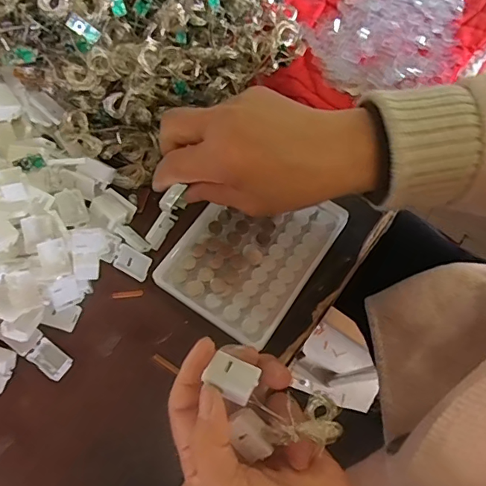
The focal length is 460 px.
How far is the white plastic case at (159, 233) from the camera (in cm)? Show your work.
Edges: (173, 214), (151, 249)
Real span ≈ 3.2 cm
Apparent span = √((173 - 151)² + (249 - 214)²) = 41 px
Depth = focal length · real span / apparent span = 460 · 3.2 / 41 = 35.9 cm
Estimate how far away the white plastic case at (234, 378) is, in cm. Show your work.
Edges: (206, 366), (254, 390)
Real span ≈ 2.8 cm
Apparent span = √((254 - 206)² + (390 - 366)²) = 54 px
Depth = focal length · real span / apparent span = 460 · 2.8 / 54 = 23.9 cm
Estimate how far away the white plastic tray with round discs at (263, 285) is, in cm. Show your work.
Edges: (330, 202), (236, 341)
Real span ≈ 12.8 cm
Apparent span = √((330 - 236)² + (341 - 202)²) = 168 px
Depth = focal length · real span / apparent span = 460 · 12.8 / 168 = 35.0 cm
